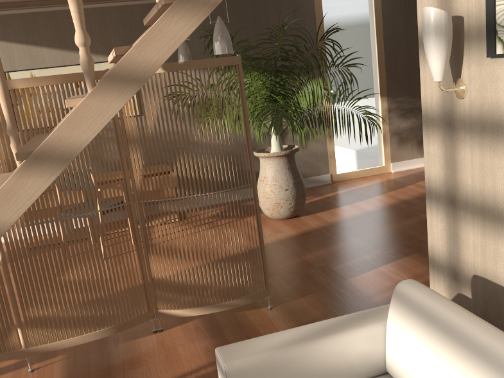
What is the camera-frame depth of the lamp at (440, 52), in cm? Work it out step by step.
Edges: (435, 8), (457, 98)
Real span parallel to the image plane ≈ 35.4 cm
Span in pixels = √((457 − 435)² + (98 − 8)²) = 93 px
Focal length ≈ 570 px
Distance = focal length × real span / span in pixels = 570 × 35.4 / 93 = 217.0 cm
